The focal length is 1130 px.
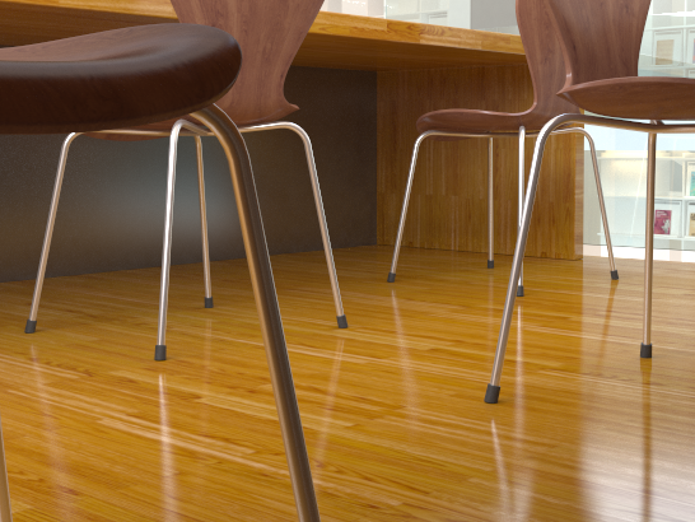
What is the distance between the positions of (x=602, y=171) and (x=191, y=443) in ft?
7.30

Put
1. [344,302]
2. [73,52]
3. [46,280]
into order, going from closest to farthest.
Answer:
[73,52] < [344,302] < [46,280]

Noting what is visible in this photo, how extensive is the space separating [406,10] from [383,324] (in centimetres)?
179

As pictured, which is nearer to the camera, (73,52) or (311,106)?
(73,52)

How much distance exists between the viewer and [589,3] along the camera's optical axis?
1515mm

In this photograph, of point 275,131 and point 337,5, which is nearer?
point 275,131

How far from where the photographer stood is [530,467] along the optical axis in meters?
1.16

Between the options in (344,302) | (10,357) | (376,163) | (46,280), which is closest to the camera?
(10,357)

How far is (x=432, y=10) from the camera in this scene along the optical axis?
353 cm

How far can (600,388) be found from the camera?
5.00 ft

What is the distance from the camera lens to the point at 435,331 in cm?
198

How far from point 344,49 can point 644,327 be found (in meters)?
1.26

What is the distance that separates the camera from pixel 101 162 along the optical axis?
9.29 ft

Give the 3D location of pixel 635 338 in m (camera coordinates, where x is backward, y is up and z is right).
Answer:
(-1.92, -0.13, 0.48)

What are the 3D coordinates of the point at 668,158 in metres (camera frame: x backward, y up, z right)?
(-3.11, 0.28, 0.88)

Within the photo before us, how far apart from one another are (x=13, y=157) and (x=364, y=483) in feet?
5.89

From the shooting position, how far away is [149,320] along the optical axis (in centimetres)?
210

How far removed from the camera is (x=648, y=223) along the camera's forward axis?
168cm

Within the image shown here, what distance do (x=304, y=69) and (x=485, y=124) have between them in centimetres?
97

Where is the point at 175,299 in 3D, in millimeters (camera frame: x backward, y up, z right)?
(-2367, -80, -361)

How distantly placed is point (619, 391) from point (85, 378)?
2.38 feet

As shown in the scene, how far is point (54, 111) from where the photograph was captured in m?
0.49

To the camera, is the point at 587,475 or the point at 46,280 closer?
the point at 587,475
